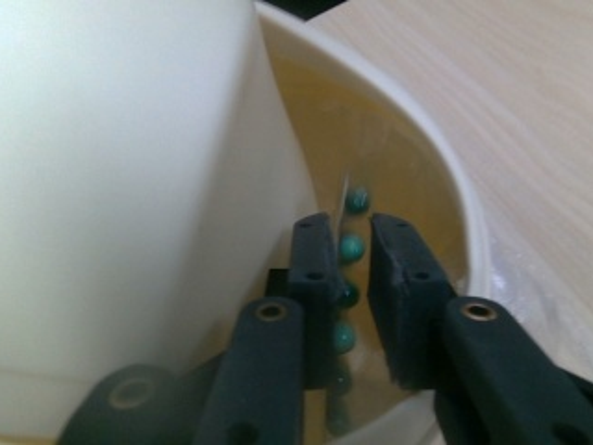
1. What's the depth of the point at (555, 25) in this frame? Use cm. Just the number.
31.2
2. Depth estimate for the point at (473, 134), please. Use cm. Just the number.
27.9
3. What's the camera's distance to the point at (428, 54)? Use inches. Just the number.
13.0
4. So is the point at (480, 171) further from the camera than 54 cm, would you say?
no
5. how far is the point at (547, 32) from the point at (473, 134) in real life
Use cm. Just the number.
12.0
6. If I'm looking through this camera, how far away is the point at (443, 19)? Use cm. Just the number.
34.6
